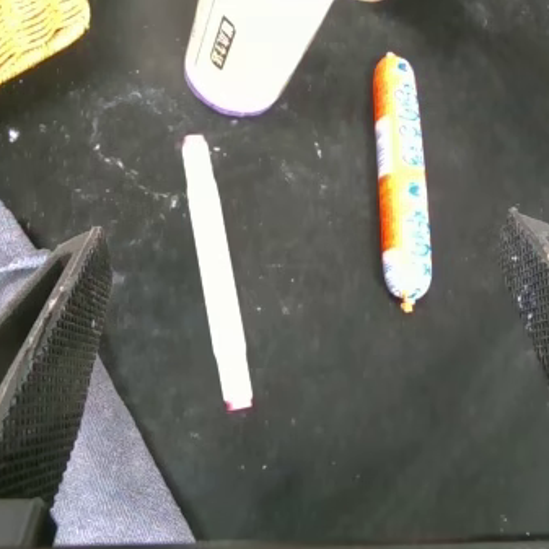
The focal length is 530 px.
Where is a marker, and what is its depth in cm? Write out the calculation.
Position in the image: (212, 274)
Edge pixels: (192, 135), (240, 409)
Size in the image = √((240 - 192)² + (409 - 135)²) = 278 px
Physical size ≈ 15.6 cm
Depth = focal length × physical size / size in the image = 530 × 15.6 / 278 = 29.7 cm
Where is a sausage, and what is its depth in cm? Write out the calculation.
Position in the image: (401, 176)
Edge pixels: (378, 183), (425, 180)
Size in the image = √((425 - 378)² + (183 - 180)²) = 47 px
Physical size ≈ 2.8 cm
Depth = focal length × physical size / size in the image = 530 × 2.8 / 47 = 31.6 cm
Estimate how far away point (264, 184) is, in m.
0.32
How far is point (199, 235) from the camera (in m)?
0.29
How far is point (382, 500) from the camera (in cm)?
27.6
